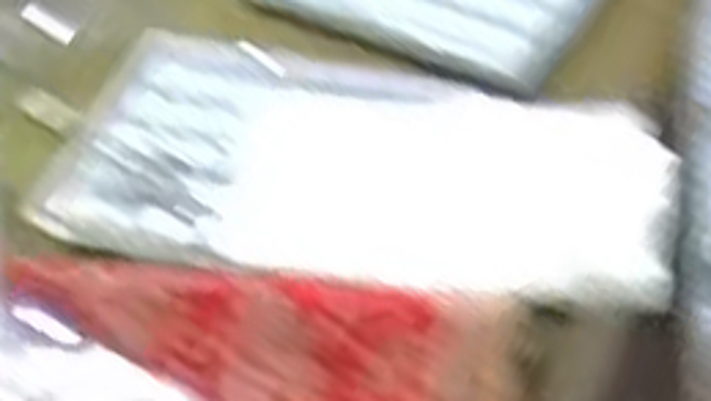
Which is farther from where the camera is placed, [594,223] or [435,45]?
[435,45]

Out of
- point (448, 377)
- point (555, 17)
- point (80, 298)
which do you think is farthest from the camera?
point (555, 17)

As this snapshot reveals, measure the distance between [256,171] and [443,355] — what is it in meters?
0.118

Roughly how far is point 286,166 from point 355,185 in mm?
25

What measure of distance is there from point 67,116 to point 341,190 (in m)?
0.112

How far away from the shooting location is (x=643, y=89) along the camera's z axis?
64.7 cm

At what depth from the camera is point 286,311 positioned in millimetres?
504

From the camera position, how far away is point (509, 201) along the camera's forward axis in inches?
21.40

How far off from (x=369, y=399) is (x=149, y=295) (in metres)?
0.082

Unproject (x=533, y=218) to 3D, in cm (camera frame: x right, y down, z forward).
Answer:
(5.6, 0.6, 53.6)

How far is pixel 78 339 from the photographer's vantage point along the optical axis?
51.1 cm

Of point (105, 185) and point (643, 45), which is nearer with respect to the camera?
point (105, 185)

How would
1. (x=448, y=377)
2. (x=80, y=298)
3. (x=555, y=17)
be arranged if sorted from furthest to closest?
(x=555, y=17) > (x=80, y=298) > (x=448, y=377)

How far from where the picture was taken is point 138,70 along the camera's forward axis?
603 millimetres

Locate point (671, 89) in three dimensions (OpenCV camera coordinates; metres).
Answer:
(0.121, -0.043, 0.653)

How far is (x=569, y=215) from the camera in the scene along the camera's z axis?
21.01 inches

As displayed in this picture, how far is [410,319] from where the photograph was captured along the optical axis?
0.488 metres

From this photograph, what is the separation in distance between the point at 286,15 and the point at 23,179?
4.55 inches

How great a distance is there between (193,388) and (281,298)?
1.45 inches

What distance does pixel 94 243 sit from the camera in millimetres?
560

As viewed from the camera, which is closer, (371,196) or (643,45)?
(371,196)

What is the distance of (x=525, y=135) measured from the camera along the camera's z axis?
560mm

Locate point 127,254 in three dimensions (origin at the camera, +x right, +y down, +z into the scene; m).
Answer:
(-0.073, 0.017, 0.555)
